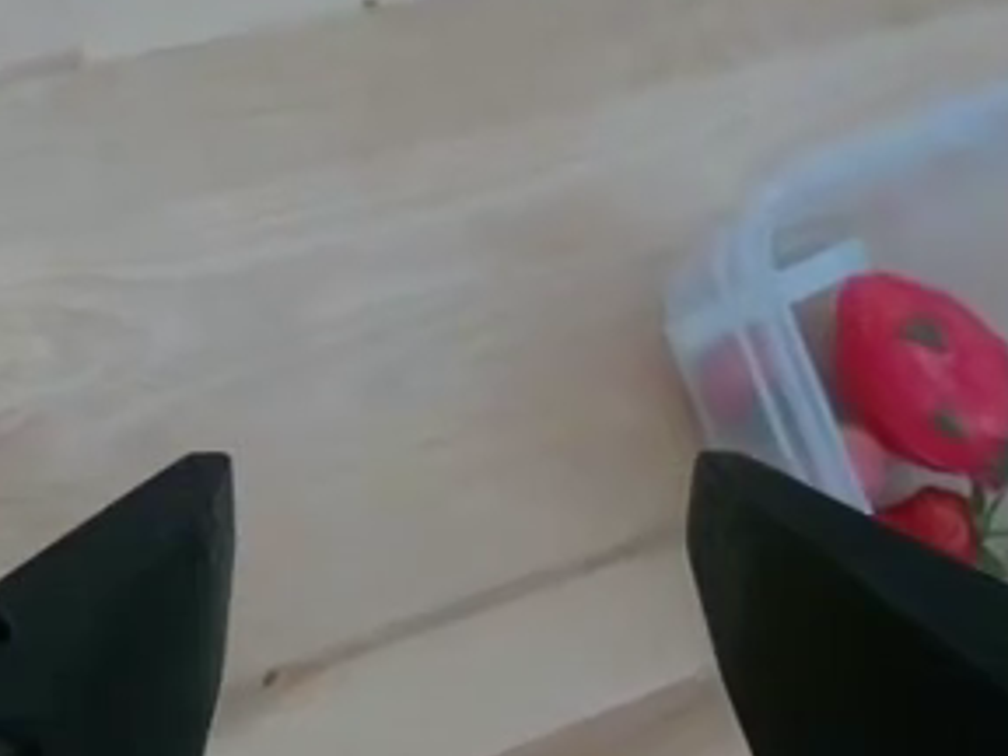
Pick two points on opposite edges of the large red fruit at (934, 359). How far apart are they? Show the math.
Real size ≈ 5.1 cm
Endpoints: (901, 457), (955, 302)
Size in pixels = √((955 - 901)² + (457 - 302)²) = 164 px
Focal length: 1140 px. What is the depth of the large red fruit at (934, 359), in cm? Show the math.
Distance from the camera = focal length × real size / size in pixels = 1140 × 5.1 / 164 = 35.5 cm
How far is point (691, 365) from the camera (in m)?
0.37
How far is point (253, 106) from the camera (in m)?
0.35
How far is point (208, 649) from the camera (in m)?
0.09
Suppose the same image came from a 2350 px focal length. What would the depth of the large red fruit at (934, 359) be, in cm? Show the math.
Distance from the camera = focal length × real size / size in pixels = 2350 × 5.1 / 164 = 73.1 cm
